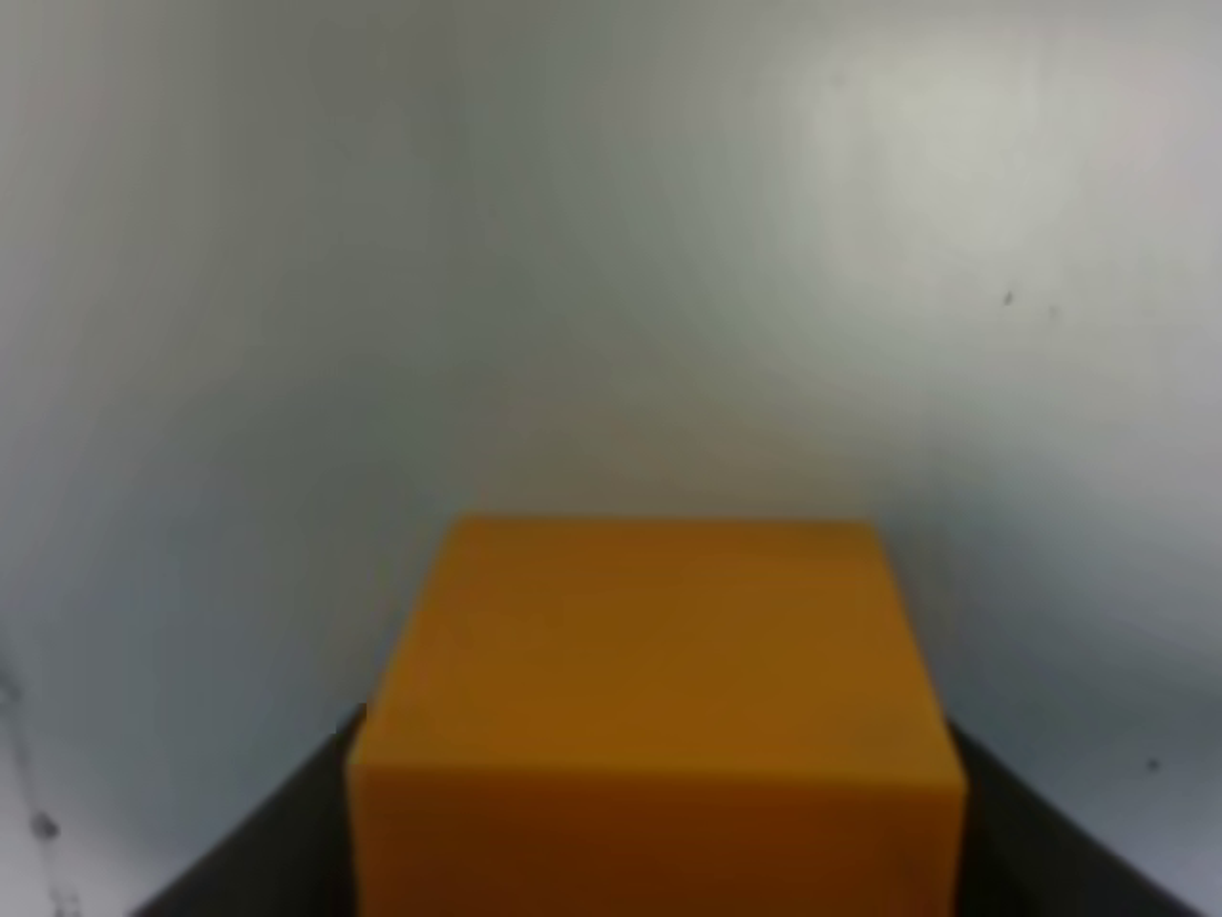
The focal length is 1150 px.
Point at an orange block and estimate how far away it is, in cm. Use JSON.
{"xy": [653, 709], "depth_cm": 7.9}
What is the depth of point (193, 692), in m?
0.121
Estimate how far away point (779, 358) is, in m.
0.103
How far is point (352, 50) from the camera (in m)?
0.095
